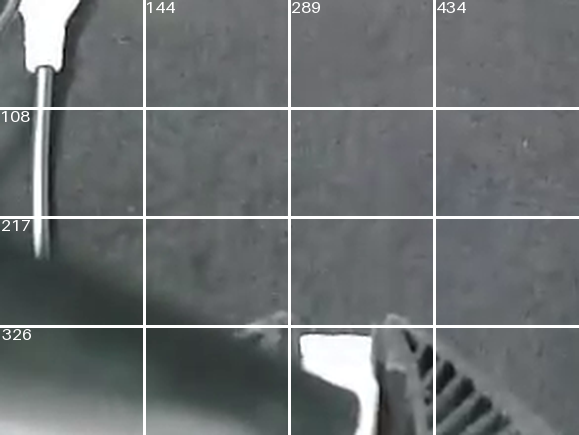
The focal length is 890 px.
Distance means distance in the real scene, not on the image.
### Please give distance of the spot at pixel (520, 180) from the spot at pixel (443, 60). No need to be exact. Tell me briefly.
My estimate is 4 centimeters.

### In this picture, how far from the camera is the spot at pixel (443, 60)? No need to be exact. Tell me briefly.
I'd estimate 23 centimeters.

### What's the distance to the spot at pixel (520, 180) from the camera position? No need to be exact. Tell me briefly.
It's 22 centimeters away.

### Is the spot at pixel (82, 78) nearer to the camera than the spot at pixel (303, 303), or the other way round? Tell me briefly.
The spot at pixel (303, 303), by the look of it.

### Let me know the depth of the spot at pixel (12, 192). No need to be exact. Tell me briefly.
Approximately 25 centimeters.

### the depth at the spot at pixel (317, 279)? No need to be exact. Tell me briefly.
The spot at pixel (317, 279) sits about 22 centimeters away.

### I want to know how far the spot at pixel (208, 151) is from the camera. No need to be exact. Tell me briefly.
It's 24 centimeters away.

